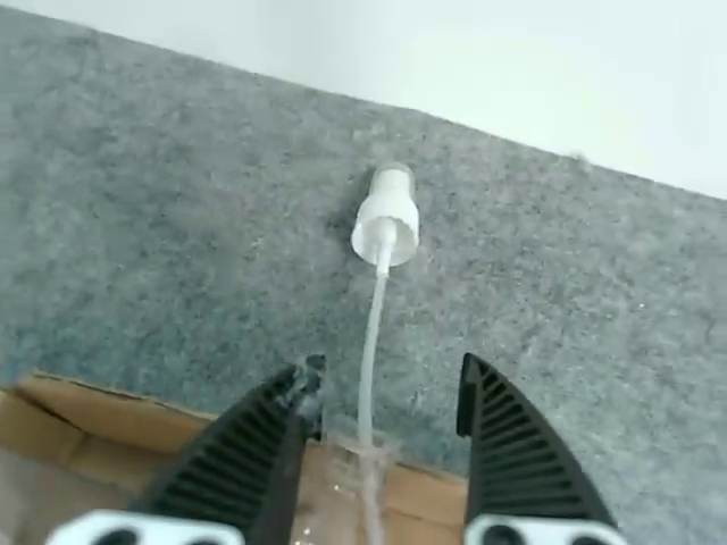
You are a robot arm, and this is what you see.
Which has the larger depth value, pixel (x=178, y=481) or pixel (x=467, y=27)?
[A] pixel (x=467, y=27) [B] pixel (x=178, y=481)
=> [A]
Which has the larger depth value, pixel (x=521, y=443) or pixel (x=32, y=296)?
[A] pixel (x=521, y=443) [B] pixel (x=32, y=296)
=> [B]
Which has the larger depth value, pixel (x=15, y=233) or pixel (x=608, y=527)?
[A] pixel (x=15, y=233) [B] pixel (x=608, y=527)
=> [A]
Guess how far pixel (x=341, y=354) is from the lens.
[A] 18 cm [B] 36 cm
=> [A]
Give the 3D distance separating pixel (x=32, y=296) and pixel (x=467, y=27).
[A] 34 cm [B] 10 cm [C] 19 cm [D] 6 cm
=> [C]
